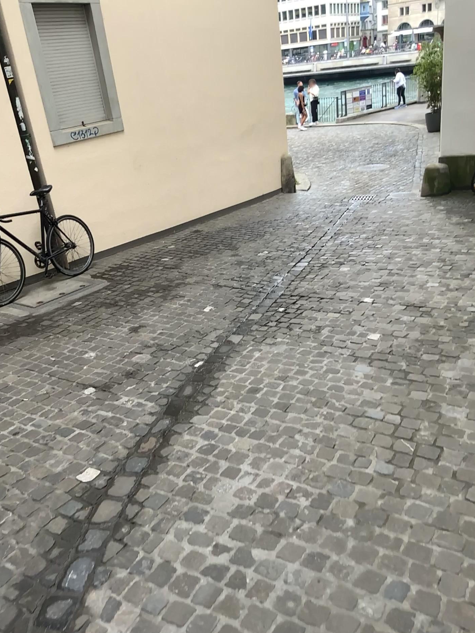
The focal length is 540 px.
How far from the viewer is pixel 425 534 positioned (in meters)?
2.05

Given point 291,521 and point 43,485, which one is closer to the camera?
point 291,521

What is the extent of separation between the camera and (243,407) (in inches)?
121

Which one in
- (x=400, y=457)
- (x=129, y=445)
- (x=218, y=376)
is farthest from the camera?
(x=218, y=376)

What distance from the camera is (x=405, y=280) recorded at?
187 inches

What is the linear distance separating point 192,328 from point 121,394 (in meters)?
1.07

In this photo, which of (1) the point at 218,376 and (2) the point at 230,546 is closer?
(2) the point at 230,546

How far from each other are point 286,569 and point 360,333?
85.8 inches

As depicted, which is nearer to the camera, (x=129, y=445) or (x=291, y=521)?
(x=291, y=521)

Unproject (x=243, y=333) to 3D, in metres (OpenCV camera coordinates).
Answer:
(0.05, 0.13, 4.09)

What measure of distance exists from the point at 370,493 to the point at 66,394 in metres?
2.02

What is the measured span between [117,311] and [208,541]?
3040 mm

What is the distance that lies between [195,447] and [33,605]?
40.5 inches

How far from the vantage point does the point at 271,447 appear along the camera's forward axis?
2.68 m

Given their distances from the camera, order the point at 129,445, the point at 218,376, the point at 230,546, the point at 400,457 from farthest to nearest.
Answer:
the point at 218,376 > the point at 129,445 > the point at 400,457 > the point at 230,546

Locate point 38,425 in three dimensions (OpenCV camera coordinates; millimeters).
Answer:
(-1144, 624, 3098)

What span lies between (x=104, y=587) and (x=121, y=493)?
1.74 feet

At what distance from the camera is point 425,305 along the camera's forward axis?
420 cm

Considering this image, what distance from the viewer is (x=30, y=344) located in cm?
428

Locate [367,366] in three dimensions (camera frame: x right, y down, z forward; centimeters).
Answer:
(82, 32, 340)

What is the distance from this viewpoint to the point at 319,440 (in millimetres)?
2699

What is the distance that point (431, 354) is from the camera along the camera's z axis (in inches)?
136

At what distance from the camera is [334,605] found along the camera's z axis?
1.80m
